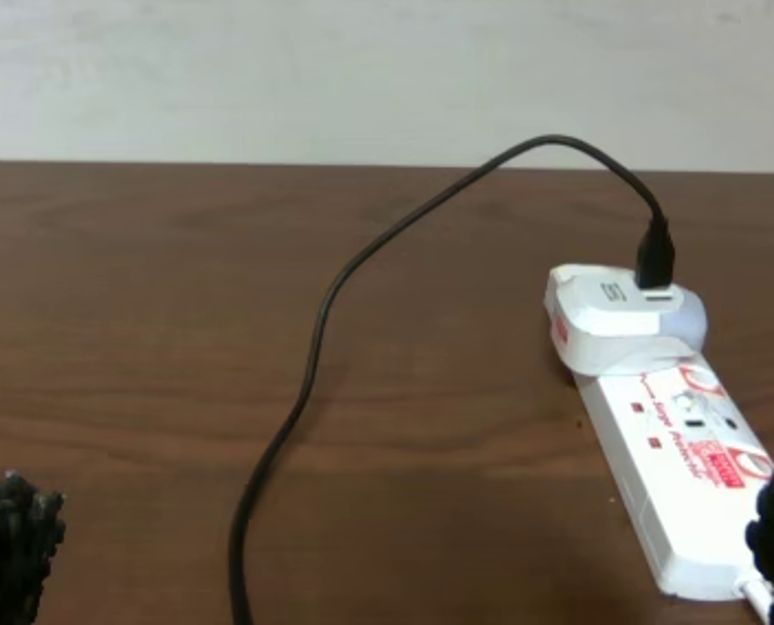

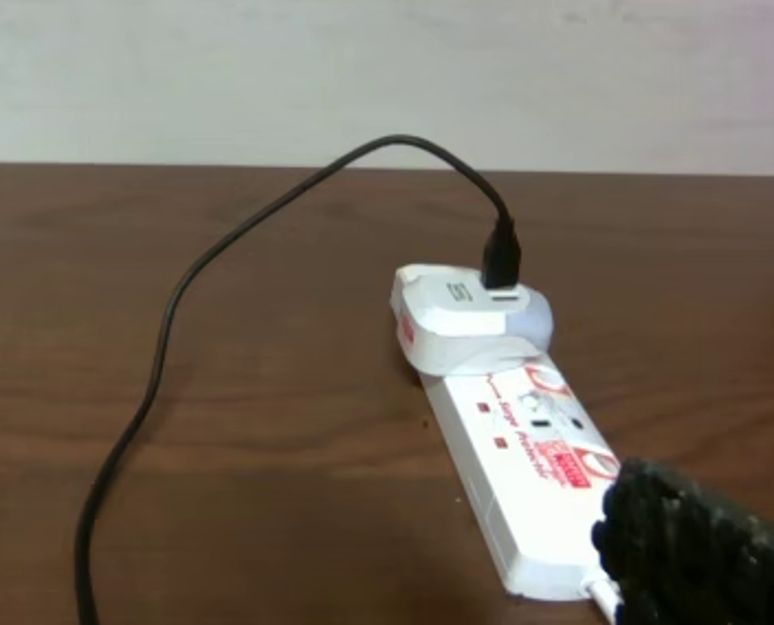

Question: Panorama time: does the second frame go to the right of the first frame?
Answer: yes

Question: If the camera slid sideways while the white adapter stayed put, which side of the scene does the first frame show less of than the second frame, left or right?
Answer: right

